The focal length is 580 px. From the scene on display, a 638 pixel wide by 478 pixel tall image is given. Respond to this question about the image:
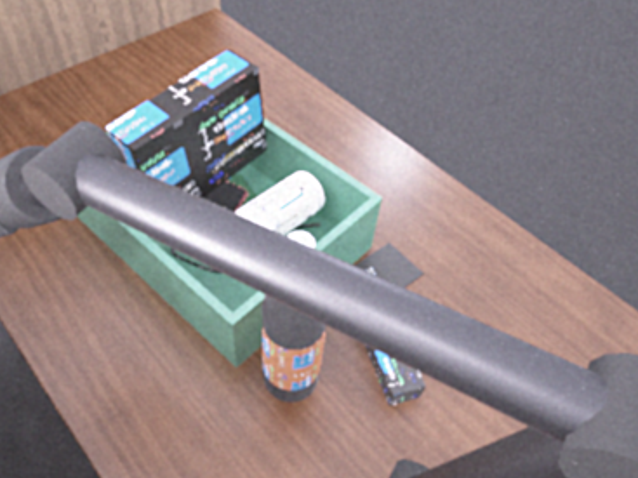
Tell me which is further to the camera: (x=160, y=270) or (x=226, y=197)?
(x=226, y=197)

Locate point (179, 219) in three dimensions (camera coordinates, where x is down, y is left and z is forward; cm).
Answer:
(-1.4, 10.3, 42.6)

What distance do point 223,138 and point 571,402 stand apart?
632 mm

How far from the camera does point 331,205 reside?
3.104 feet

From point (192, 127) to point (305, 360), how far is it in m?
0.344

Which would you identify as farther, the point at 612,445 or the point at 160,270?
the point at 160,270

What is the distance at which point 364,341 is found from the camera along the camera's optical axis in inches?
14.96

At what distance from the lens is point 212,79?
798mm

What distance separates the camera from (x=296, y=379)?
727 mm

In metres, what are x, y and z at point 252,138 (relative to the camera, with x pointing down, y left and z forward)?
(-0.157, 0.103, 0.897)

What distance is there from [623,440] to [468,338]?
0.092 metres

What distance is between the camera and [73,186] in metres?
0.463

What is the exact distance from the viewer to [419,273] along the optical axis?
92.5 centimetres

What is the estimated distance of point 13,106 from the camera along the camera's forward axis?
111.1 centimetres

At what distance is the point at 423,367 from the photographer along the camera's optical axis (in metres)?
0.361

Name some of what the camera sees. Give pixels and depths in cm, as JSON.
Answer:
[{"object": "box", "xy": [199, 127], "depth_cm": 78.7}, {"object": "tile", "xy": [392, 266], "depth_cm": 93.0}]

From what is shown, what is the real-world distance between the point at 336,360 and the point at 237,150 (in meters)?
0.347
